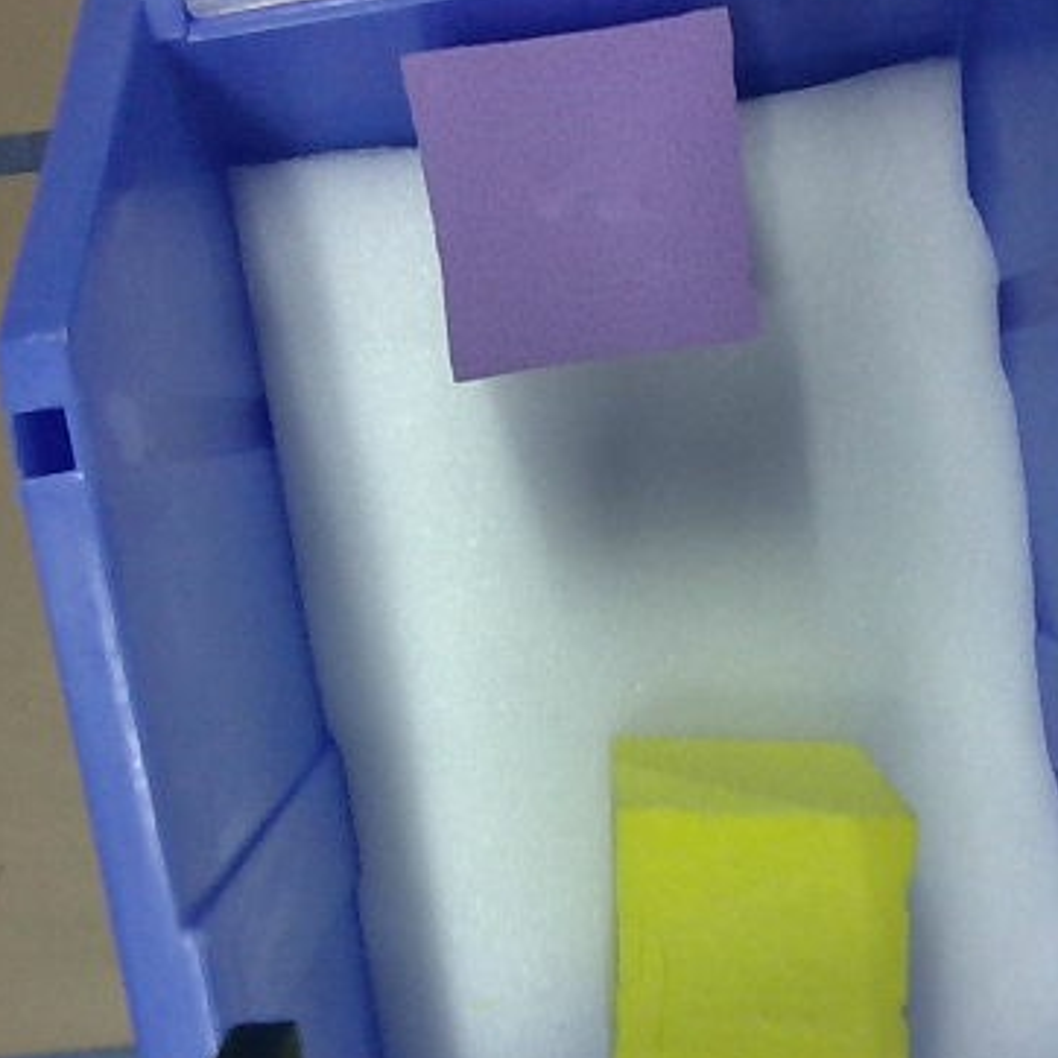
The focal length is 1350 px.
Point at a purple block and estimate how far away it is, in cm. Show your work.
Position in the image: (580, 188)
Edges: (565, 36), (611, 357)
Size in pixels = √((611 − 565)² + (357 − 36)²) = 324 px
Physical size ≈ 6.0 cm
Distance = focal length × physical size / size in pixels = 1350 × 6.0 / 324 = 25.0 cm
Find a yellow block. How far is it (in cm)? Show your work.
Position in the image: (761, 933)
Edges: (613, 925), (909, 932)
Size in pixels = √((909 − 613)² + (932 − 925)²) = 296 px
Physical size ≈ 5.8 cm
Distance = focal length × physical size / size in pixels = 1350 × 5.8 / 296 = 26.5 cm
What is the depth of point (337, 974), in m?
0.301
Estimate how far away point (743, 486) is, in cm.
31.6
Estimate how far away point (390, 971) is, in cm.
32.4
